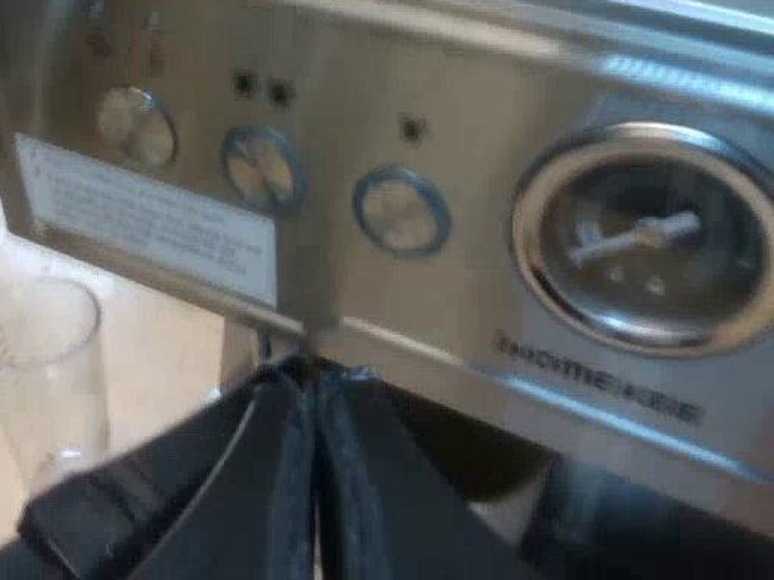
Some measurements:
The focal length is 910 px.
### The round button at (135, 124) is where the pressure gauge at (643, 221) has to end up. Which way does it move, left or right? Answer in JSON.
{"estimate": "left"}

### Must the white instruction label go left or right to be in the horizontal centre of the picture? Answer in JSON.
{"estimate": "right"}

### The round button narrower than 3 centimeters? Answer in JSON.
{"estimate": true}

